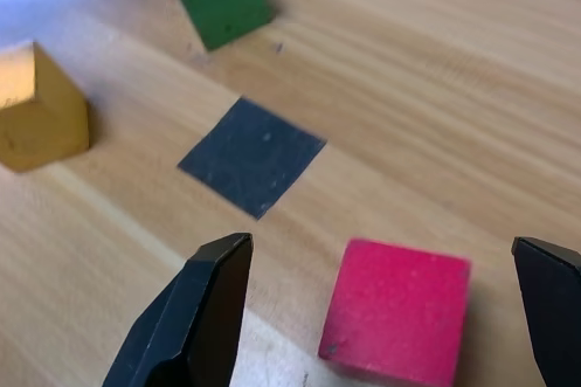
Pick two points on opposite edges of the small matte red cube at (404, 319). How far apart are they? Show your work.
Real size ~ 4.0 cm
Edge pixels: (330, 304), (461, 331)
Apparent size = sqrt((461 - 330)**2 + (331 - 304)**2) = 134 px
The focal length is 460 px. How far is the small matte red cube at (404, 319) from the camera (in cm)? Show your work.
Distance from the camera = focal length * real size / apparent size = 460 * 4.0 / 134 = 13.7 cm
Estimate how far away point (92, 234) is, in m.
0.215
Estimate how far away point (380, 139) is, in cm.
21.4
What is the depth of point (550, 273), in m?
0.106
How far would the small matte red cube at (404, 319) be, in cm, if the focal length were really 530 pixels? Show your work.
Distance from the camera = focal length * real size / apparent size = 530 * 4.0 / 134 = 15.8 cm
